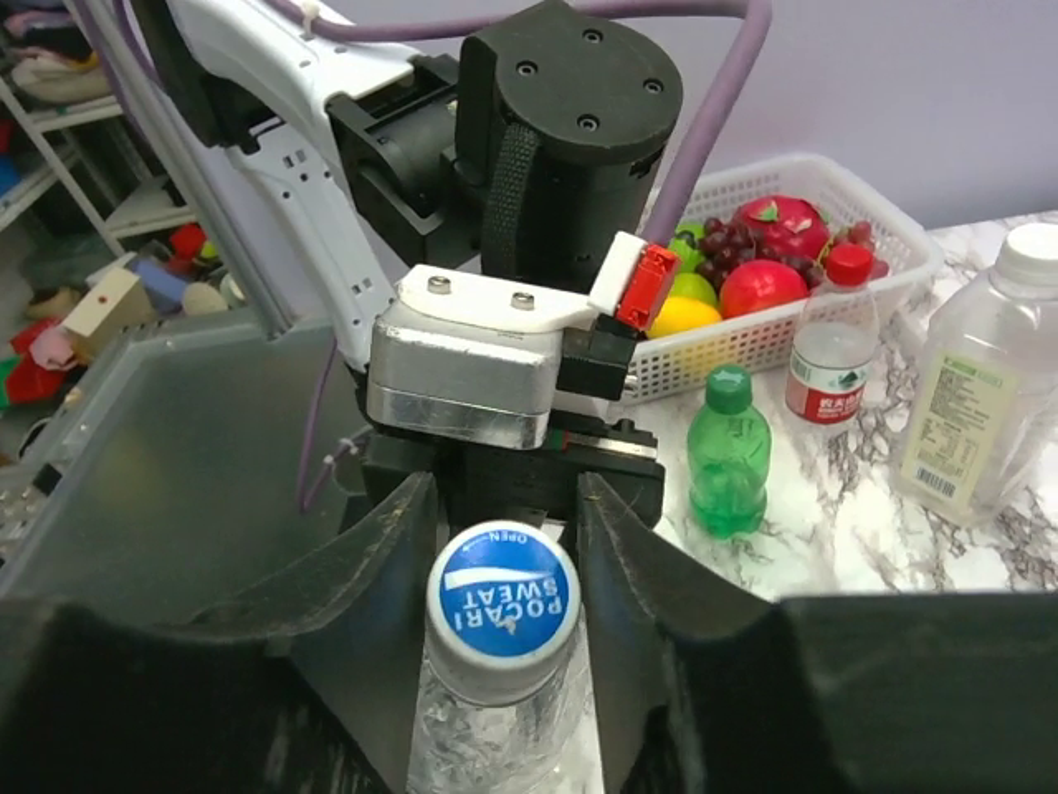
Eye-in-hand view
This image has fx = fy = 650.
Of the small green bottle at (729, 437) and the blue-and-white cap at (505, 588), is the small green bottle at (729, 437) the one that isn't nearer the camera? yes
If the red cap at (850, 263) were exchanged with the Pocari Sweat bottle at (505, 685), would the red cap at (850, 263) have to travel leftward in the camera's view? yes
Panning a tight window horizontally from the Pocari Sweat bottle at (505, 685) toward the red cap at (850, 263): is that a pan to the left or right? right
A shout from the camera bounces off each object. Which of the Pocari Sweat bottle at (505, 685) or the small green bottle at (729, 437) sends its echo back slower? the small green bottle
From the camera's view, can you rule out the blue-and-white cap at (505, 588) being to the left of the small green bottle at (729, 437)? no
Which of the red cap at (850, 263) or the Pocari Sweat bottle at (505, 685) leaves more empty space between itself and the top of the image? the Pocari Sweat bottle
